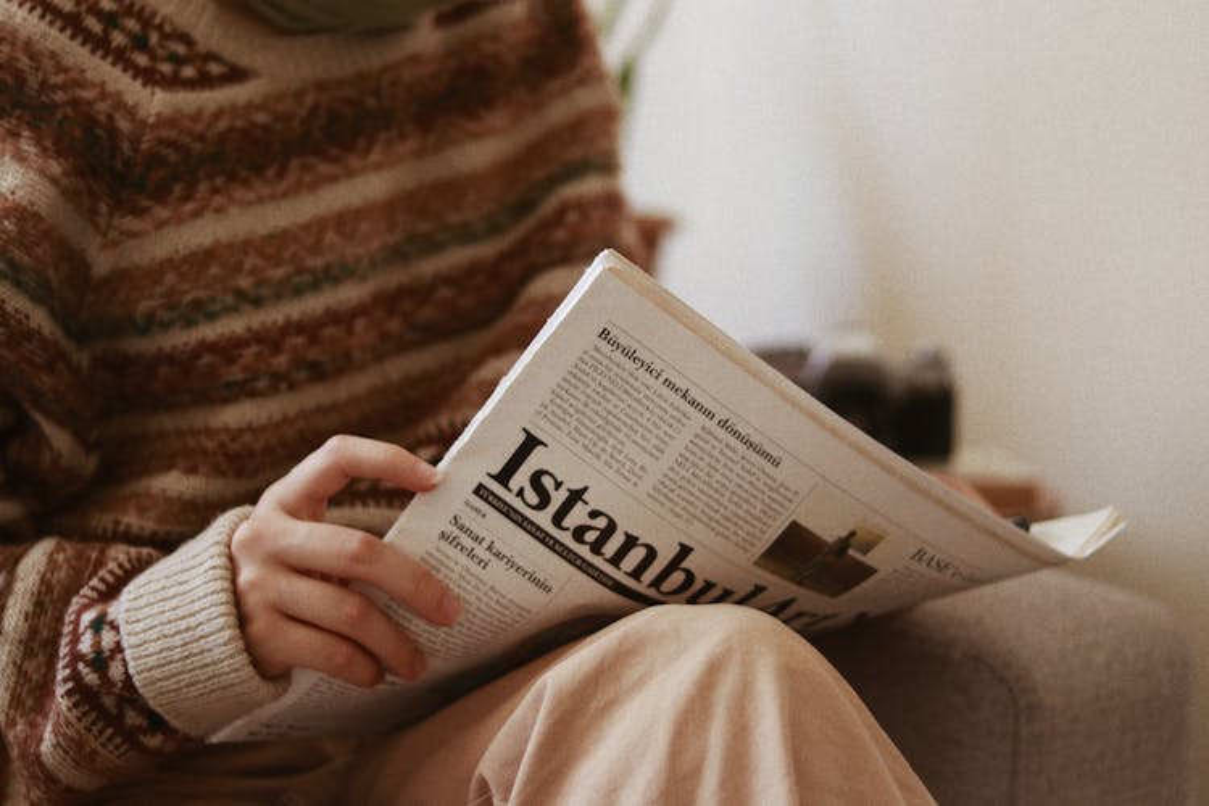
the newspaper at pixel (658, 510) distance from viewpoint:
709 millimetres.
